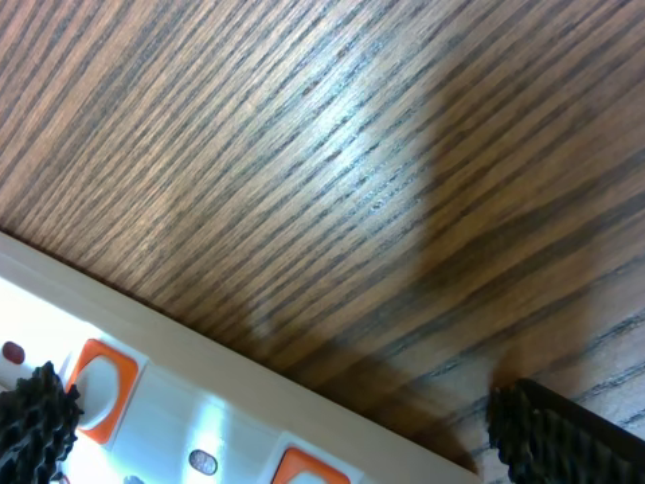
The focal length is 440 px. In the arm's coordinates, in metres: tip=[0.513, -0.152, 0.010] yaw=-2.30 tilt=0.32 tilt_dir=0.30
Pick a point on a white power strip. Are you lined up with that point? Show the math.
White power strip: pixel (199, 418)
Where the gripper would land: (312, 363)
Gap right in the image ≈ -0.021 m
Gap up in the image ≈ -0.005 m
Image right, in the arm's axes = (cos(yaw), sin(yaw)) = (cos(-2.30), sin(-2.30)) = (-0.666, -0.746)
Image up, in the arm's axes = (-sin(yaw), cos(yaw)) = (0.746, -0.666)
Move = gap right × image right + gap up × image up = -0.021 × (-0.666, -0.746) + (-0.005) × (0.746, -0.666) = (0.010, 0.019) m
New position = tip + move = (0.513, -0.152) + (0.010, 0.019) = (0.523, -0.133) m
Distance to move = √(0.010² + 0.019²) = 0.021 m
Lined up (within 0.02 m)? 0.021 ≥ 0.02, so no
